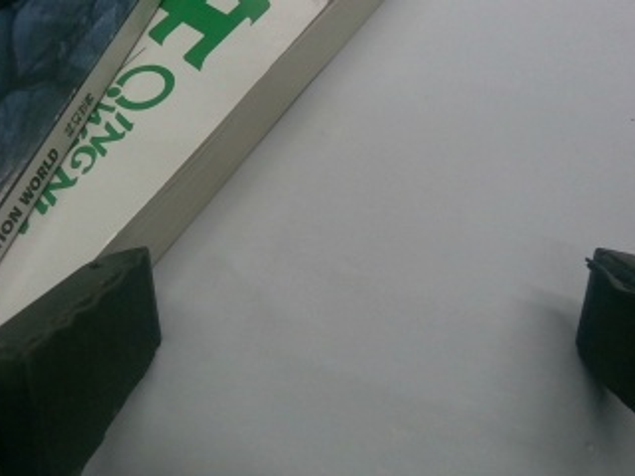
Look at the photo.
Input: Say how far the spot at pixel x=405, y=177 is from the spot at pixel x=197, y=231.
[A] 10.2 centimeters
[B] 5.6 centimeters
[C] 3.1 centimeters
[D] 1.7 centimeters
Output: [B] 5.6 centimeters
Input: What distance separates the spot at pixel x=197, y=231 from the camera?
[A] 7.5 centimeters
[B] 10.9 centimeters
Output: [B] 10.9 centimeters
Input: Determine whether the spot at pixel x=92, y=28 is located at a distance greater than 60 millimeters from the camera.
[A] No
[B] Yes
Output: [B] Yes
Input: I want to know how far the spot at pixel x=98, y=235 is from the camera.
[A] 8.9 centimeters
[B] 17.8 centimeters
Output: [A] 8.9 centimeters
